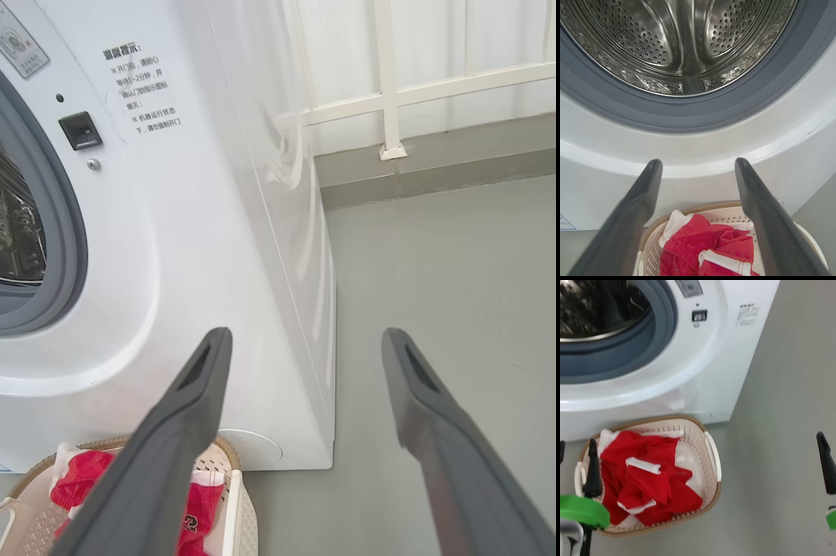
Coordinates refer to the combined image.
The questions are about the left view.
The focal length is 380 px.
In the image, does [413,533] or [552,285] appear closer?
[413,533]

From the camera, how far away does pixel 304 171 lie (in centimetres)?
53.0

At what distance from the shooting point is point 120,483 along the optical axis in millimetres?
62

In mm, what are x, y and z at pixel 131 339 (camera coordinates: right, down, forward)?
(-133, 57, 354)

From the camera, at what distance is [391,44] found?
93.1 centimetres

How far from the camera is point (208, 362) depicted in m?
0.09

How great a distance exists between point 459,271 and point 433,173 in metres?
0.36

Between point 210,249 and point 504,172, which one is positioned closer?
point 210,249

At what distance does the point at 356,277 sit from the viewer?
78.7cm

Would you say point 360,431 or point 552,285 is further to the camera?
point 552,285

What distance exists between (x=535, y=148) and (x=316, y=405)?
888mm

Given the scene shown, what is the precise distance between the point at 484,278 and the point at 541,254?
12.0 centimetres

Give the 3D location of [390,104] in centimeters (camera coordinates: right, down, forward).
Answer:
(29.2, -44.5, 100.3)

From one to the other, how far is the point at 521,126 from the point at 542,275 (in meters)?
0.60

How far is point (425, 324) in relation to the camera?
62.6 centimetres

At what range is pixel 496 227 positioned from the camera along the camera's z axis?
79.4 cm

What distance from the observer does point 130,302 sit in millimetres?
332
